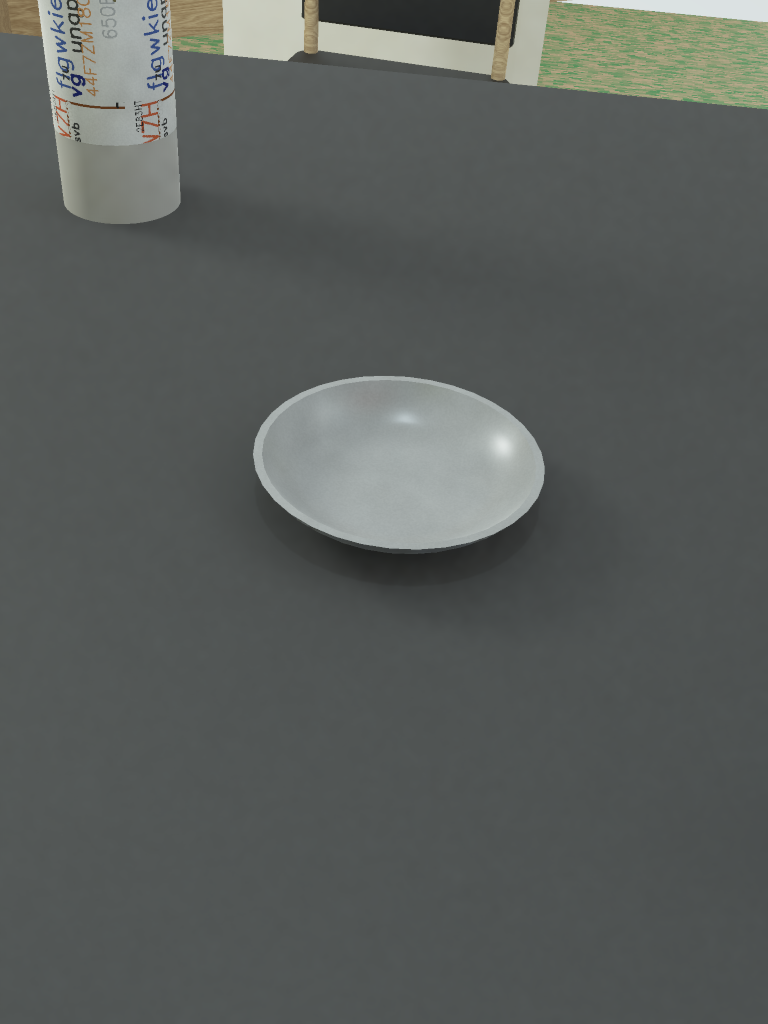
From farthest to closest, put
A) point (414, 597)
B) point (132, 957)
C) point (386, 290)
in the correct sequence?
point (386, 290)
point (414, 597)
point (132, 957)

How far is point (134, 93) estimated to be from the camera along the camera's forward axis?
50.1 cm

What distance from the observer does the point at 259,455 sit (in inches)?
14.28

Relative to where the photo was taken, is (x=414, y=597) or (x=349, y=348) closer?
(x=414, y=597)

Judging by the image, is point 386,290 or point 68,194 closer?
point 386,290

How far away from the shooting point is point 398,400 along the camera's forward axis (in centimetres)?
40.6

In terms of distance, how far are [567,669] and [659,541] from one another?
0.244ft

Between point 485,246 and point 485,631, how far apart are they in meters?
0.28

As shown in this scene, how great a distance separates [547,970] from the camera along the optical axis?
0.25m

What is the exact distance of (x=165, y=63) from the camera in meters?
0.51

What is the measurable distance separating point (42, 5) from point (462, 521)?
0.32 meters

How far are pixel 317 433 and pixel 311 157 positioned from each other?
0.962 feet

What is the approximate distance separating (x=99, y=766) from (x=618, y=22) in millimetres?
4554

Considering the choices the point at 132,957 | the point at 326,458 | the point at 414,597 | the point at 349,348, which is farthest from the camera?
the point at 349,348

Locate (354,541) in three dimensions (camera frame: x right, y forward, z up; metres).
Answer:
(-0.009, 0.331, -0.009)

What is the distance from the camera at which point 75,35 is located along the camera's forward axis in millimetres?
482

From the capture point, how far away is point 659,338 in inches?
19.01

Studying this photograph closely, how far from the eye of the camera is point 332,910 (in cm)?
25.4

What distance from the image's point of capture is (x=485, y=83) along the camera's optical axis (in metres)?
0.75

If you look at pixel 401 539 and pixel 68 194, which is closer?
pixel 401 539

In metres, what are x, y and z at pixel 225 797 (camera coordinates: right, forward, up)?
(-0.041, 0.277, -0.074)

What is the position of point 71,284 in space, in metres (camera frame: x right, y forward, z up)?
(-0.143, 0.486, 0.104)

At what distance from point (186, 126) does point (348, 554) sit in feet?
1.32
